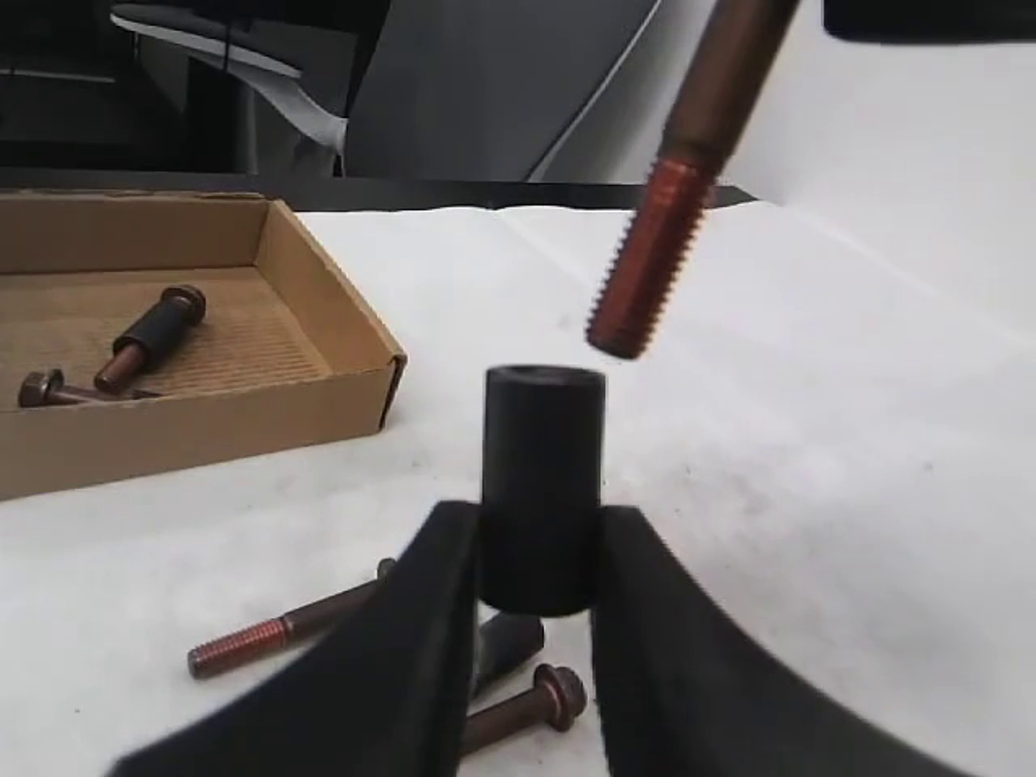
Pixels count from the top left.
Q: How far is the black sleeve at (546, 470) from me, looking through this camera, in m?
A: 0.112 meters
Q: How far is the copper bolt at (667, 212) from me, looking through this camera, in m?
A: 0.099 meters
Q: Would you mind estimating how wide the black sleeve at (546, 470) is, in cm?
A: 1.7 centimeters
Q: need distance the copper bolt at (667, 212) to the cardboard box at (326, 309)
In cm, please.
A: 30.5 centimeters
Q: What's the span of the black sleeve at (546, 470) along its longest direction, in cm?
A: 3.5 centimeters
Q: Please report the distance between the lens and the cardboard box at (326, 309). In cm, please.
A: 38.2 centimeters
